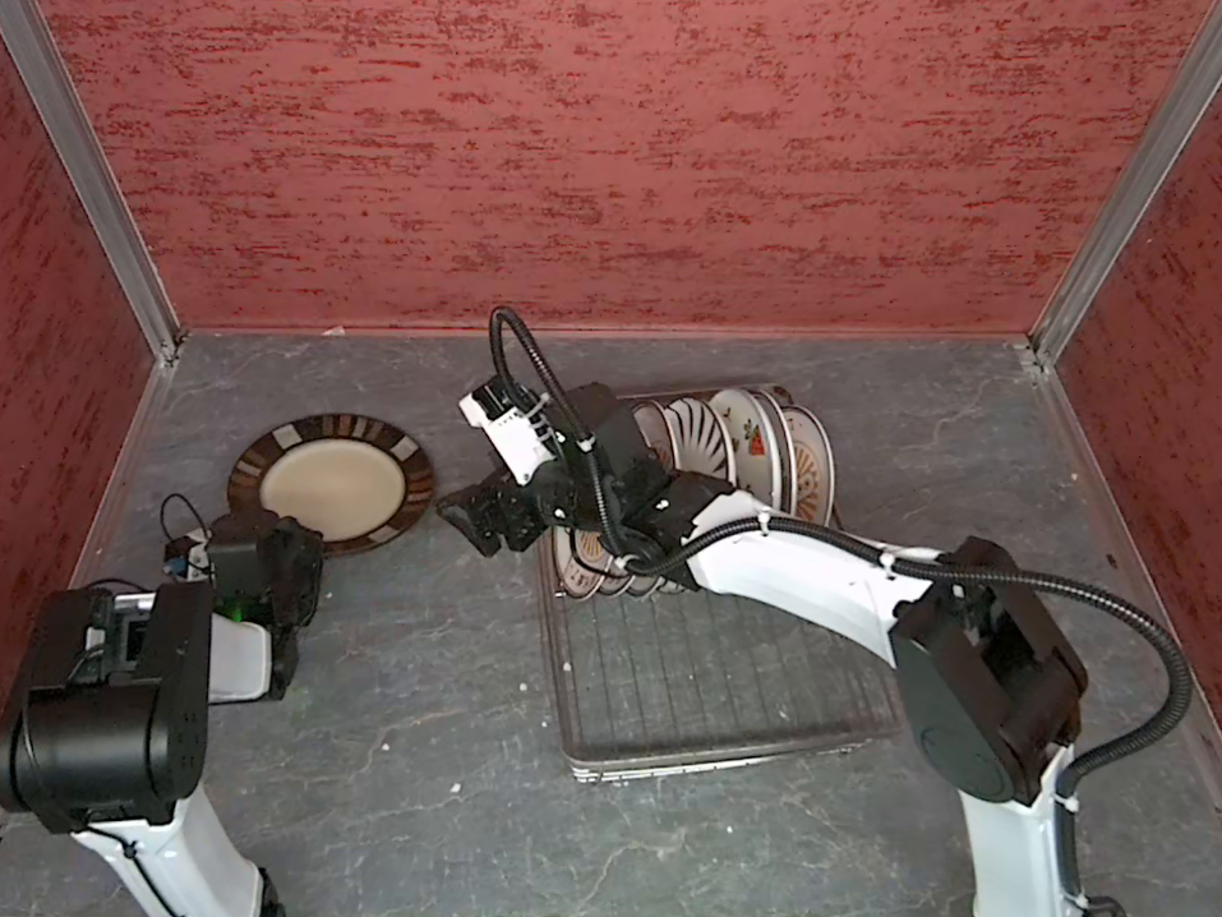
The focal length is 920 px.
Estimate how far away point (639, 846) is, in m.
0.830
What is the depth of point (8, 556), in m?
0.931
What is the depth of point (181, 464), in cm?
110.7
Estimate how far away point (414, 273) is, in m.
1.195
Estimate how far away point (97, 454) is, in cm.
111.4
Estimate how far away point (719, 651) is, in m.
0.940
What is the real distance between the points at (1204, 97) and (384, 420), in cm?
98.4
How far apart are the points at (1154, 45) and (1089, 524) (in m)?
0.529
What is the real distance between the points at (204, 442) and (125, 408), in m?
0.151
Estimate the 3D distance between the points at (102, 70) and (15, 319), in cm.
28.4
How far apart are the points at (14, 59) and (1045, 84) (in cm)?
108.8
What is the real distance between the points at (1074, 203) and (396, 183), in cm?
82.3
